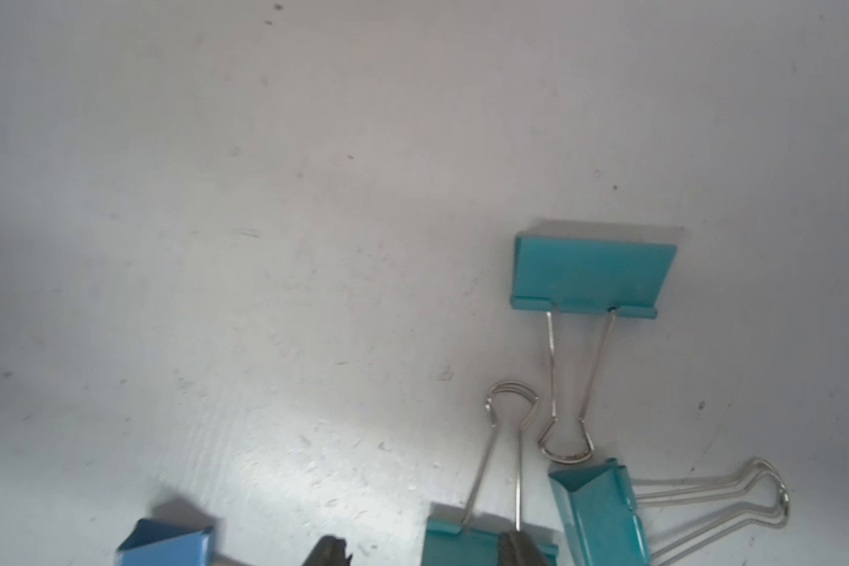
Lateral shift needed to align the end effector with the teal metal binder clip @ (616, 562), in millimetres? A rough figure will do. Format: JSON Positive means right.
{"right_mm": 77}

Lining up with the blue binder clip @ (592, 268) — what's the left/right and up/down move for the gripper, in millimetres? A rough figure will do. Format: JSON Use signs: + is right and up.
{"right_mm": 68, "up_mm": 38}

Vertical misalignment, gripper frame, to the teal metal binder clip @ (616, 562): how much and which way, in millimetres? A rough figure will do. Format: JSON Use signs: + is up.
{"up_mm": -48}

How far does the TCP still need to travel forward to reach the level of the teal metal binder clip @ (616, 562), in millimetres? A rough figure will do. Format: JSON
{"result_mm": 29}

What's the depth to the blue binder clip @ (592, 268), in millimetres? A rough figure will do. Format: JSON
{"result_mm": 139}

